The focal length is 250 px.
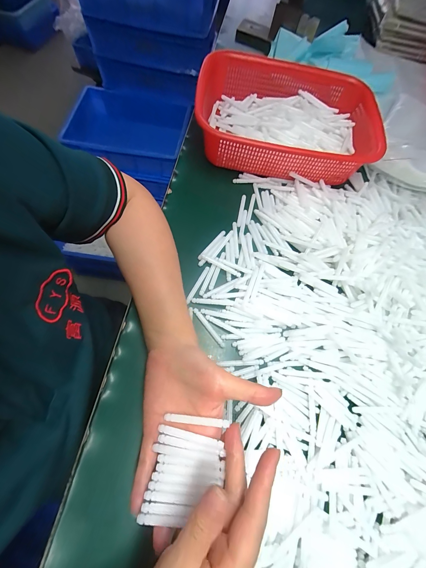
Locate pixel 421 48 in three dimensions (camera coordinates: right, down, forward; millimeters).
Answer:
(478, -540, 568)

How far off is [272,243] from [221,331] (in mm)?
147

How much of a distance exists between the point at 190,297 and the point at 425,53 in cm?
80.0

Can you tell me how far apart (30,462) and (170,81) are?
3.651 feet

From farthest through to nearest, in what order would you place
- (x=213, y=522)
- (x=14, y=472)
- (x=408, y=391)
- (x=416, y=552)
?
(x=408, y=391), (x=416, y=552), (x=14, y=472), (x=213, y=522)

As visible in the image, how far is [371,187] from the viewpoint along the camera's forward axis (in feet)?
1.35

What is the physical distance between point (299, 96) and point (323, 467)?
0.56 m

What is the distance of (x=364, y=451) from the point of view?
26.5cm

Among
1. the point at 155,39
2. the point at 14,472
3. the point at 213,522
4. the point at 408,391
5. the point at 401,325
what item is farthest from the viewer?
the point at 155,39

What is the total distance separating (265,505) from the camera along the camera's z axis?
166mm

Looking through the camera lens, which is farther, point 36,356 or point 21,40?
point 21,40

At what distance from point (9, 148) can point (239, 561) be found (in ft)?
1.05

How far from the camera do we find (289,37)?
0.52 m

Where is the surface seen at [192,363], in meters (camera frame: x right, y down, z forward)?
(-0.019, 0.071, 0.222)

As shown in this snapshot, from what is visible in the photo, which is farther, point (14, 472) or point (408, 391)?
point (408, 391)

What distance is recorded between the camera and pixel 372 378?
29.3cm

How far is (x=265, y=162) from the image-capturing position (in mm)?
379

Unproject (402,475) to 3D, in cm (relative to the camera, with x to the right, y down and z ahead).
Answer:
(19.9, 20.0, 25.9)

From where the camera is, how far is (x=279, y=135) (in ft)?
1.34

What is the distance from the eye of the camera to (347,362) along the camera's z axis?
29.9 cm

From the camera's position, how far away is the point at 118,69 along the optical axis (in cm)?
90.5

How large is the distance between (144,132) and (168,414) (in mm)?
1117

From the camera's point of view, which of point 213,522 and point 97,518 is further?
point 97,518
